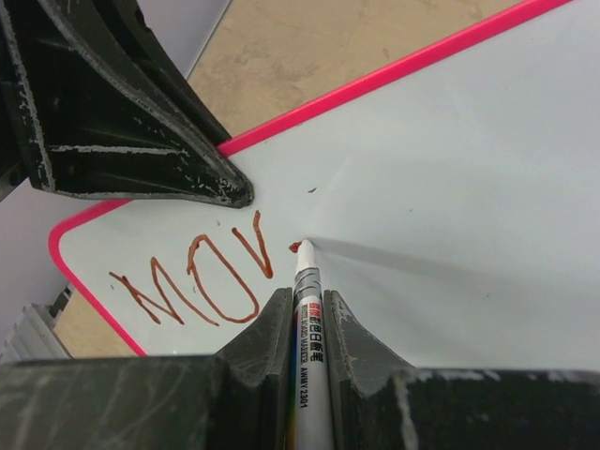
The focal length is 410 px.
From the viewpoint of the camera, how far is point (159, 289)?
23.1 centimetres

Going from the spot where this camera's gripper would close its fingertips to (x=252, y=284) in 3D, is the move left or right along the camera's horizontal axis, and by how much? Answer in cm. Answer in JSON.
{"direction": "left", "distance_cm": 2.9}

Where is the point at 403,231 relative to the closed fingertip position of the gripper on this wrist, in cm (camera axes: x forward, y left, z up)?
(3.1, -4.2, 2.6)

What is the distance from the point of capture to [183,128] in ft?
0.53

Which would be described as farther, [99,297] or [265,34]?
[265,34]

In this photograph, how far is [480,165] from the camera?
0.517ft

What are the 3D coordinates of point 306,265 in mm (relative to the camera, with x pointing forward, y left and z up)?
(159, -2, -16)

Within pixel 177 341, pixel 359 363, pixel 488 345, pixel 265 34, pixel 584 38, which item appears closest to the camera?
pixel 359 363

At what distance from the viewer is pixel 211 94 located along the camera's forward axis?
0.56 m

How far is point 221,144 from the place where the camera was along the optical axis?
0.18m

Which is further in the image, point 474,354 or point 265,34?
point 265,34

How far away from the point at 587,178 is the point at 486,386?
0.506ft

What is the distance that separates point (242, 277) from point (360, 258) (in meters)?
0.06

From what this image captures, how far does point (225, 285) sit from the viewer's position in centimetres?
21.8

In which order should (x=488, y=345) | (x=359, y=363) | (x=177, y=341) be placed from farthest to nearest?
(x=177, y=341) > (x=488, y=345) > (x=359, y=363)

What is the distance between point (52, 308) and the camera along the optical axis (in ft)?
2.09

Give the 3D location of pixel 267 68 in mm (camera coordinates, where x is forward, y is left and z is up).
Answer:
(516, 40, 196)

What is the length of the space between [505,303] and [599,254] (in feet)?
0.14

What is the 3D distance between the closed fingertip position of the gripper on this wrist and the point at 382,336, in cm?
7.9

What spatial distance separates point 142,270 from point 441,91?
0.18 meters

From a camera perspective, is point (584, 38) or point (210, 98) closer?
point (584, 38)

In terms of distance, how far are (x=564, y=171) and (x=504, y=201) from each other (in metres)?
0.02

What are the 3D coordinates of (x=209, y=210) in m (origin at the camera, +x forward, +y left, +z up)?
(0.197, 0.043, 0.007)

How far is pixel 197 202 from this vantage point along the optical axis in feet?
0.64

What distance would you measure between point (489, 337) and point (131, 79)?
19.5 centimetres

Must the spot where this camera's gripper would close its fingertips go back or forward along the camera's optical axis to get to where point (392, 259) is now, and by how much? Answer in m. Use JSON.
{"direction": "forward", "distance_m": 0.039}

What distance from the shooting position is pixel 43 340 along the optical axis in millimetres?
594
